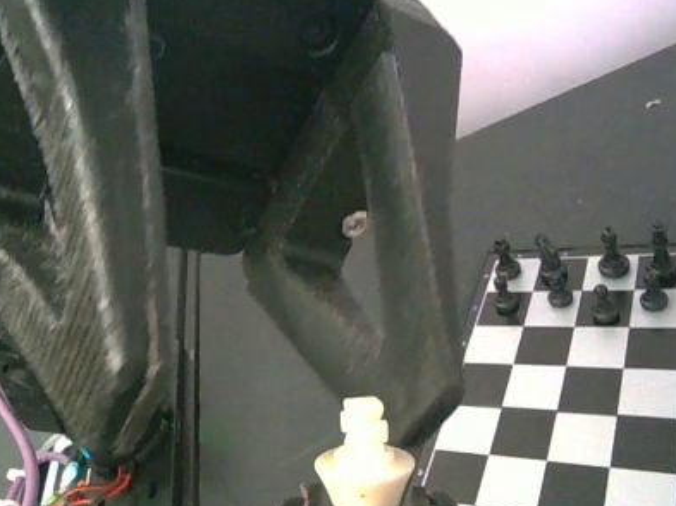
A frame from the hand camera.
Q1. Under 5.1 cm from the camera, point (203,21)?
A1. No

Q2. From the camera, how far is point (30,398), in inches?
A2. Close to 15.9 in.

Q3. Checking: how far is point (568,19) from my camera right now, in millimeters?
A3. That's 696 mm.

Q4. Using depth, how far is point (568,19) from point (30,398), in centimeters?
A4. Approximately 60.8 cm.

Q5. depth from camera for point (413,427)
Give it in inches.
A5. It's roughly 3.7 in from the lens.

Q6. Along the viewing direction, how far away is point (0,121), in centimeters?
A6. 10.7 cm from the camera.

